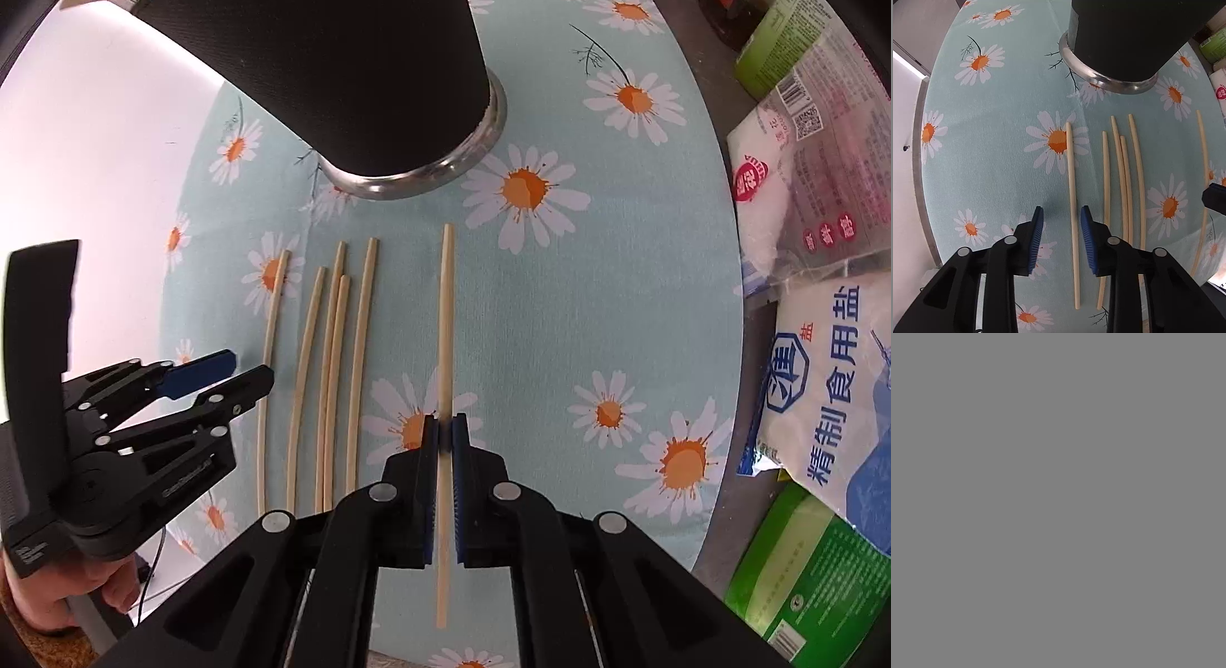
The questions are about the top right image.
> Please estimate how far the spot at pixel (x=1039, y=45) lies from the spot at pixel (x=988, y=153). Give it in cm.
Around 13.1 cm, point to point.
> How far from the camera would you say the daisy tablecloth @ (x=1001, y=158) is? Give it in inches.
About 5.2 in from the camera.
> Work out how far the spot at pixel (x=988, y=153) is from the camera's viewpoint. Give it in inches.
The spot at pixel (x=988, y=153) sits about 5.2 in away.
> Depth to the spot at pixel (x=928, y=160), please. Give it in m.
About 0.129 m from the camera.
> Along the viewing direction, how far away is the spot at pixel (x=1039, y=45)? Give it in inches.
The spot at pixel (x=1039, y=45) sits about 5.5 in away.
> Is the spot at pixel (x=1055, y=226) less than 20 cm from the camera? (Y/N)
Y
